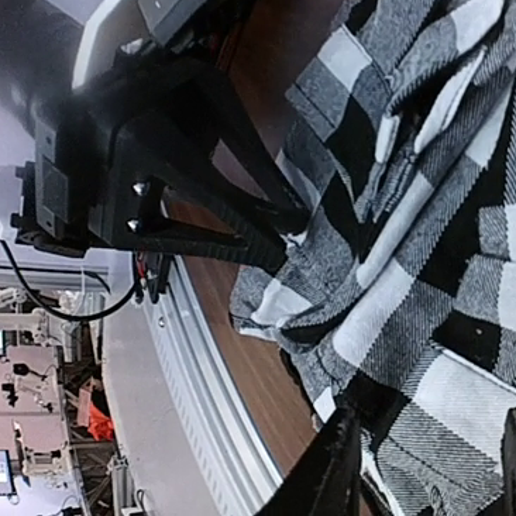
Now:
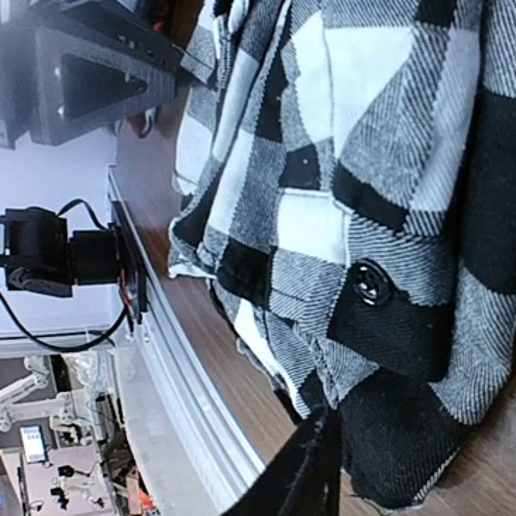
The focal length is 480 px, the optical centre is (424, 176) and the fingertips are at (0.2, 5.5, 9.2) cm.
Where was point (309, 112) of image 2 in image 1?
[512, 302]
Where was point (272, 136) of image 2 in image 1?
[437, 284]
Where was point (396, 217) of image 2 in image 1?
out of view
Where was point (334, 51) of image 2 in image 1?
out of view
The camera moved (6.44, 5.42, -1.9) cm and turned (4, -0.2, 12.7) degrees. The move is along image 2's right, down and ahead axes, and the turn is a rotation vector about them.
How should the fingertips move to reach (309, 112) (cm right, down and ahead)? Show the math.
Match in image 1: (512, 302)
Lens distortion: small
Without the rotation = (512, 302) rotated by (-4, 0.2, -12.7) degrees = (545, 315)
Parallax in x = 545 − 309 = 236 px
Pixels from centre = 545 − 424 = 121 px
Depth = (focal length × move right − pixels from centre × move ahead) / parallax = (480 × 6.44 − 121 × (-1.9)) / 236 = (3091.2 − (-229.9)) / 236 = 3321.1 / 236 = 14.1 cm
Right of the camera = (x − centre x) × depth / focal length = (309 − 424) × 14.1 / 480 = -3.4 cm
Down from the camera = (y − centre y) × depth / focal length = (112 − 176) × 14.1 / 480 = -1.9 cm
From the fingertips = (right, down, depth) − fingertips = (-3.4, -1.9, 14.1) − (0.2, 5.5, 9.2) = (-3.6, -7.4, 4.9) cm
Between the fingers? no
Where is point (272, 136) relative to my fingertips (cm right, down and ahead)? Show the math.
Match in image 1: (437, 284)
Lens distortion: small
Without the rotation = (437, 284) rotated by (-4, 0.2, -12.7) degrees = (467, 314)
Parallax in x = 467 − 272 = 195 px
Pixels from centre = 467 − 424 = 43 px
Depth = (focal length × move right − pixels from centre × move ahead) / parallax = (480 × 6.44 − 43 × (-1.9)) / 195 = (3091.2 − (-81.7)) / 195 = 3172.9 / 195 = 16.3 cm
Right of the camera = (x − centre x) × depth / focal length = (272 − 424) × 16.3 / 480 = -5.2 cm
Down from the camera = (y − centre y) × depth / focal length = (136 − 176) × 16.3 / 480 = -1.4 cm
From the fingertips = (right, down, depth) − fingertips = (-5.2, -1.4, 16.3) − (0.2, 5.5, 9.2) = (-5.4, -6.9, 7.1) cm
Between the fingers? no
